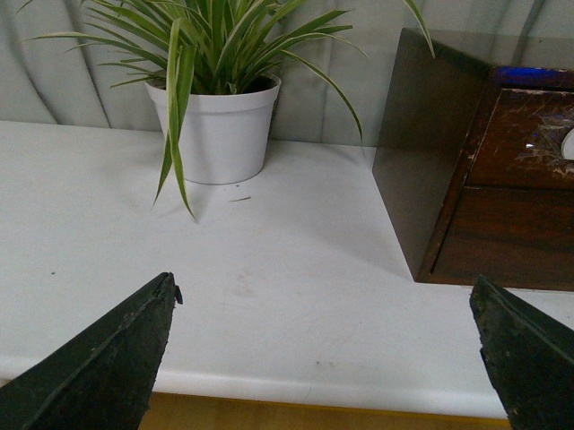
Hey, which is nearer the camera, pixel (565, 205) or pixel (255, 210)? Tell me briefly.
Of pixel (565, 205) and pixel (255, 210), the shallower in depth is pixel (565, 205).
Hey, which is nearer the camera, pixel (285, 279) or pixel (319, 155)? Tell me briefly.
Of pixel (285, 279) and pixel (319, 155), the shallower in depth is pixel (285, 279).
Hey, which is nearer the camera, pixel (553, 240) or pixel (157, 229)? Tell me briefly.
Of pixel (553, 240) and pixel (157, 229), the shallower in depth is pixel (553, 240).
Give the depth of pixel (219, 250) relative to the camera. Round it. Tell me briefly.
Pixel (219, 250) is at a depth of 0.39 m.
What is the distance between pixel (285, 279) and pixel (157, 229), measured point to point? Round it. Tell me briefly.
The vector from pixel (285, 279) to pixel (157, 229) has a length of 0.17 m.
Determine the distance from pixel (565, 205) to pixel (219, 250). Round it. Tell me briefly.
In the real scene, pixel (565, 205) and pixel (219, 250) are separated by 0.33 m, point to point.
